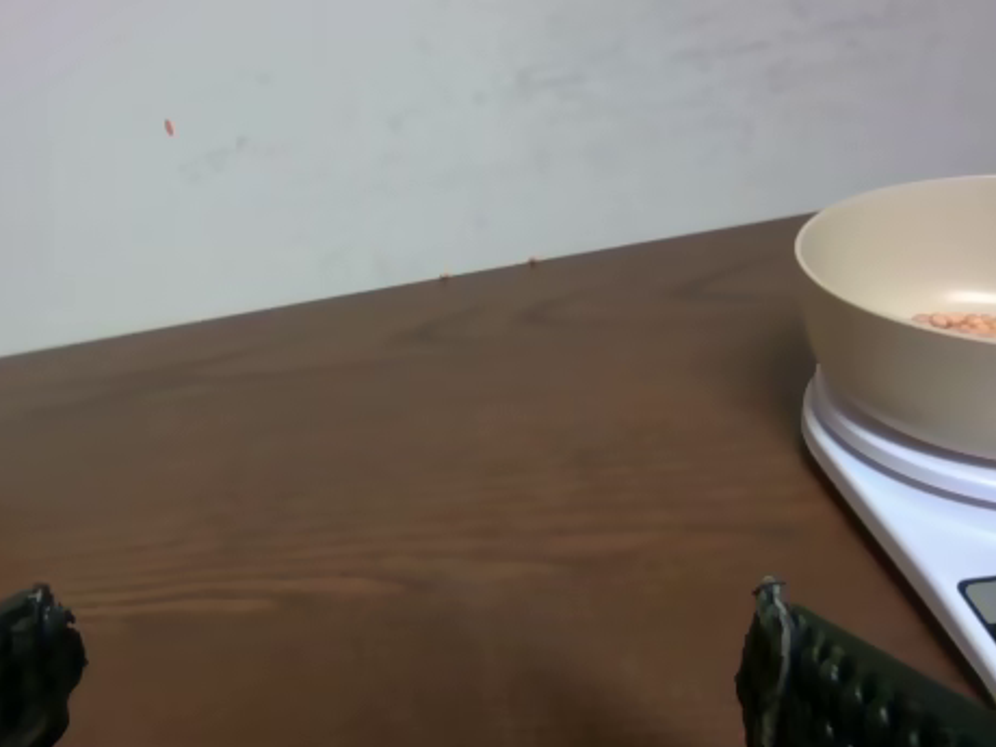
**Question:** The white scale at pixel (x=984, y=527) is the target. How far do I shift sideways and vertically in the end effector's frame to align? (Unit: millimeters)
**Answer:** The alignment correction needed for the white scale at pixel (x=984, y=527) in the gripper's frame is 211 mm right and 86 mm down.

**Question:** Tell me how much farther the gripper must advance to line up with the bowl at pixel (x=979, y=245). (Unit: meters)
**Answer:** Something like 0.264 m.

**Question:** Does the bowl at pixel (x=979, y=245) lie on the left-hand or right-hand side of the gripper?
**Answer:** Should be right.

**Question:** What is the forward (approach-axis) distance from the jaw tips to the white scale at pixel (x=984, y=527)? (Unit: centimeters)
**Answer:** Around 13.8 cm forward.

